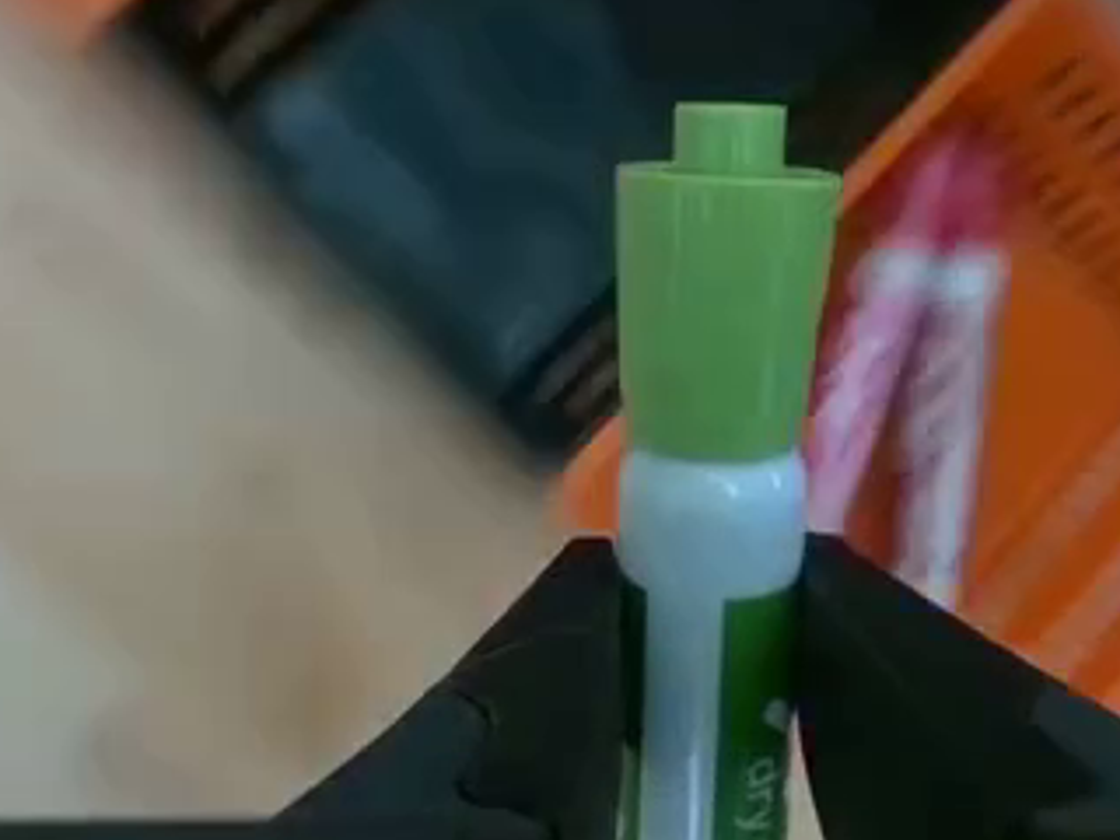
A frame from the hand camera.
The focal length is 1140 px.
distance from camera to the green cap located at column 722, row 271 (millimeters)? Around 87 mm
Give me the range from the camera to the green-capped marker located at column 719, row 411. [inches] Around 3.5 in
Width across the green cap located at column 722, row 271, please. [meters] Around 0.016 m
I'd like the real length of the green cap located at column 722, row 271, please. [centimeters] Around 2.8 cm
